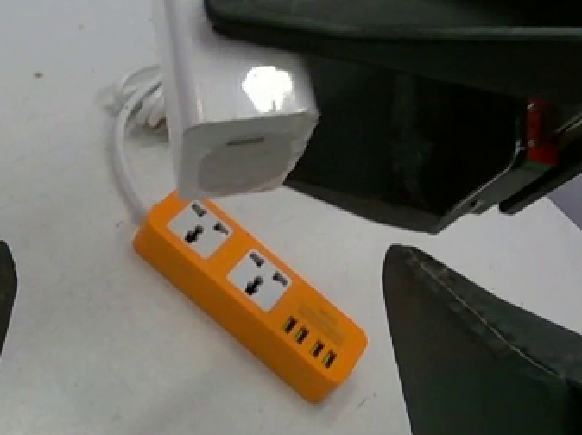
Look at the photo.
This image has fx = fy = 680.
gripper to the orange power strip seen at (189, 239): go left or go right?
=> Confirmed: left.
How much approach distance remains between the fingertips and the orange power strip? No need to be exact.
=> Still 16 centimetres.
